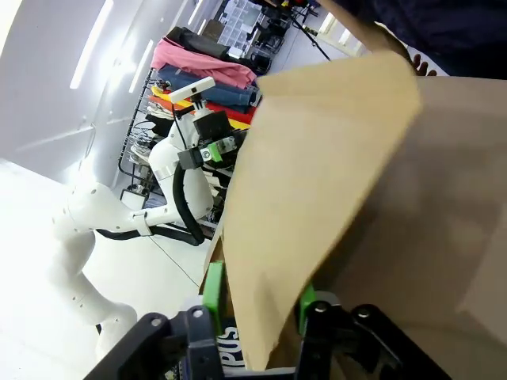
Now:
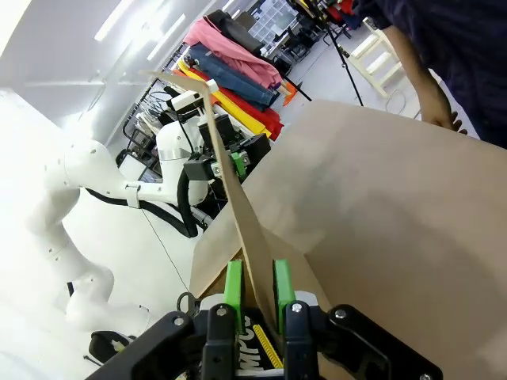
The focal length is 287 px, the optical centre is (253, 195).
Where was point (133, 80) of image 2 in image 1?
[122, 116]
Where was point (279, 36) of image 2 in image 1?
[250, 33]
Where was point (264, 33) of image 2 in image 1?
[235, 35]
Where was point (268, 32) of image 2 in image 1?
[240, 33]
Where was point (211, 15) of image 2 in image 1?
[169, 34]
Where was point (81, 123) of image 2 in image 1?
[82, 171]
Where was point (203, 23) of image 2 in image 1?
[164, 44]
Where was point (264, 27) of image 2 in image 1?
[234, 29]
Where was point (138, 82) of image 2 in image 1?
[127, 116]
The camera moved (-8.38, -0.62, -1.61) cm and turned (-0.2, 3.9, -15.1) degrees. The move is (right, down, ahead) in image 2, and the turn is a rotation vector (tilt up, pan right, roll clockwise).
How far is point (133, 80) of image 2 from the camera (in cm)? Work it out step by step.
Same point in image 1: (122, 116)
Lens distortion: too large to triangulate
Depth ≈ 456.9 cm
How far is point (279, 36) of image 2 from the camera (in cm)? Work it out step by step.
Same point in image 1: (250, 33)
Lens distortion: too large to triangulate
Depth ≈ 580.6 cm
